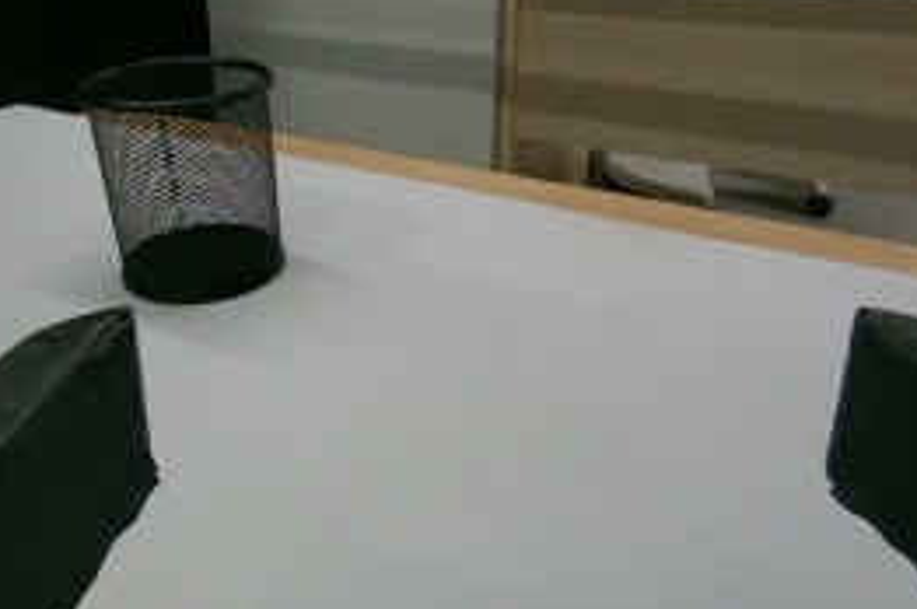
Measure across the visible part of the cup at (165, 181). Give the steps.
Actual span ≈ 7.5 cm
Endpoints: (106, 186), (273, 173)
Span in the image = √((273 − 106)² + (186 − 173)²) = 168 px
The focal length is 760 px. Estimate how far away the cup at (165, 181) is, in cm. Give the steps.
Distance from the camera = focal length × actual span ÷ span in the image = 760 × 7.5 ÷ 168 = 33.9 cm
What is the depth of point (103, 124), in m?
0.331
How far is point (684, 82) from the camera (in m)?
1.397
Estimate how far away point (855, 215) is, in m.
1.923
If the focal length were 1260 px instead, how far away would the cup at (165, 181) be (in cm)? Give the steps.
Distance from the camera = focal length × actual span ÷ span in the image = 1260 × 7.5 ÷ 168 = 56.2 cm
